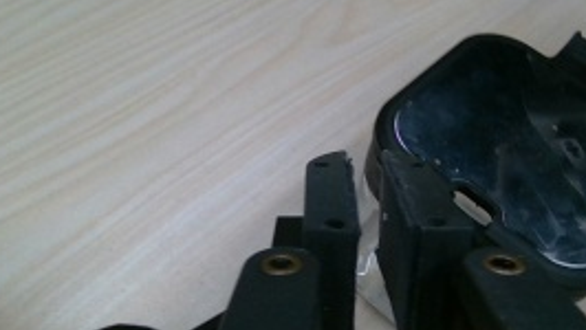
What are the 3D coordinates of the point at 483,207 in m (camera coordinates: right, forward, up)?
(0.048, 0.118, -0.011)

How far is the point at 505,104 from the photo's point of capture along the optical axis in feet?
0.448

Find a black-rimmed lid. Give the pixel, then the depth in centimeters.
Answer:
[529, 163], 12.5 centimeters

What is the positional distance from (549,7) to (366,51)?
5.71 inches

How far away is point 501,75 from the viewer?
14.3 centimetres

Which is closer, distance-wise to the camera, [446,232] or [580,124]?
[446,232]

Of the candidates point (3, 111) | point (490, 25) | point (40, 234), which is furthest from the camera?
point (490, 25)

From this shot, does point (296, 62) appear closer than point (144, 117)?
No

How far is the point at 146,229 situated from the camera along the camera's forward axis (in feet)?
0.667

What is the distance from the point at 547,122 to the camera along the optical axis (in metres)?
0.134

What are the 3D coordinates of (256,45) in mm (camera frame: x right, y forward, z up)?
(-20, 273, 66)

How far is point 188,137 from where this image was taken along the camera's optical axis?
0.763 feet

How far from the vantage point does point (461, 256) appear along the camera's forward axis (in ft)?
0.241

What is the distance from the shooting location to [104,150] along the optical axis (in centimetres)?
22.5

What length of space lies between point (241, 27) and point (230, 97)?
54mm

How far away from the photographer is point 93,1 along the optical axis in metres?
0.283

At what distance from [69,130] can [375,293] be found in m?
0.157

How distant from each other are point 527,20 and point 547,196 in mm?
232
